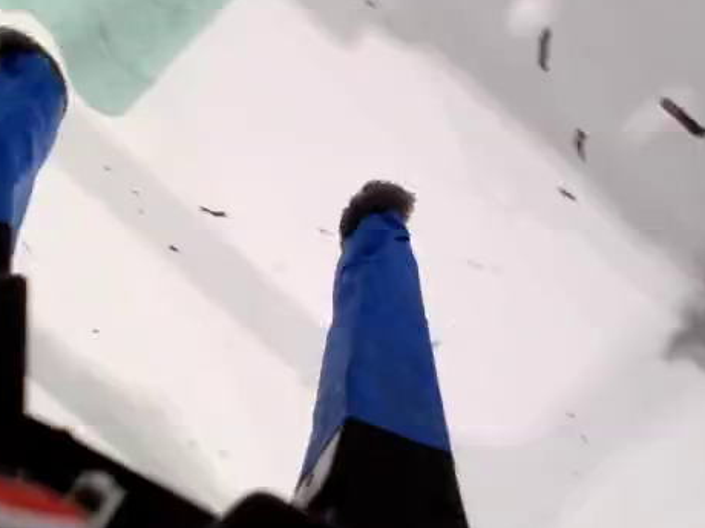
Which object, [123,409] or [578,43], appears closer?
[578,43]

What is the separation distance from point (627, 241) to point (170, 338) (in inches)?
7.80

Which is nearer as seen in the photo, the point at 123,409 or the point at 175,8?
the point at 175,8

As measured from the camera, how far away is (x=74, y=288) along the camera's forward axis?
33.9 centimetres

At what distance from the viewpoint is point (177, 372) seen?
34.3cm

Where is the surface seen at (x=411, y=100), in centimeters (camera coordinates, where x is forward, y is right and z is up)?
(22.7, 1.8, 4.9)

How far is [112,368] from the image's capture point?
36.2 cm

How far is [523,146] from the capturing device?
8.73 inches

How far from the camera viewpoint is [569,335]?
25.1 cm

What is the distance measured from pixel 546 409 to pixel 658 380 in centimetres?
4.1

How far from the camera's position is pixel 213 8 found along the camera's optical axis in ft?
0.774

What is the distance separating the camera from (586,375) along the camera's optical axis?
0.256 metres

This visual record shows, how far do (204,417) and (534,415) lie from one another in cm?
15.9

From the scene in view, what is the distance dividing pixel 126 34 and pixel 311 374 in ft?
0.482

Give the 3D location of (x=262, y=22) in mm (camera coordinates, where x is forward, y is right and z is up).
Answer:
(232, -28, 74)

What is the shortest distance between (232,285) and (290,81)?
0.306ft

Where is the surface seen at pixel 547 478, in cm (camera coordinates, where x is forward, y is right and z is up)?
(28.6, 7.4, -8.2)

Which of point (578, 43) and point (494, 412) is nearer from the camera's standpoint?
point (578, 43)

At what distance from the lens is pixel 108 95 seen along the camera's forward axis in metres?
0.271

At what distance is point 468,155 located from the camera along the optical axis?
0.754 feet

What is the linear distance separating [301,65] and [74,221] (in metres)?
0.136
